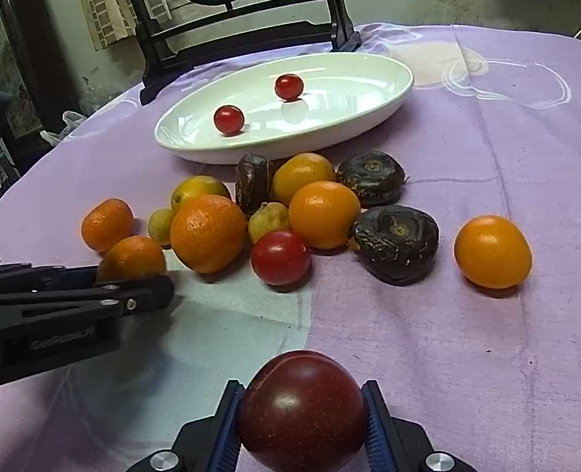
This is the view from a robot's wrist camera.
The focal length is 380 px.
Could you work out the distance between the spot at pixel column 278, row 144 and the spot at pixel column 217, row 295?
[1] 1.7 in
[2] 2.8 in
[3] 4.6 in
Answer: [3]
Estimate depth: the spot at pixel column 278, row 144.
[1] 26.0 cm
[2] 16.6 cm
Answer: [1]
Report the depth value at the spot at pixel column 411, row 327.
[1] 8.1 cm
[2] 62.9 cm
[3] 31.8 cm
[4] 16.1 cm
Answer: [4]
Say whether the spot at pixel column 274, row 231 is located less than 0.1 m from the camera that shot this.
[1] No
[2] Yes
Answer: [1]
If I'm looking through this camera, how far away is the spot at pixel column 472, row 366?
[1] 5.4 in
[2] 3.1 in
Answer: [1]
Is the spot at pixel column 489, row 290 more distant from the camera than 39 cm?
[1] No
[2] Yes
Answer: [1]
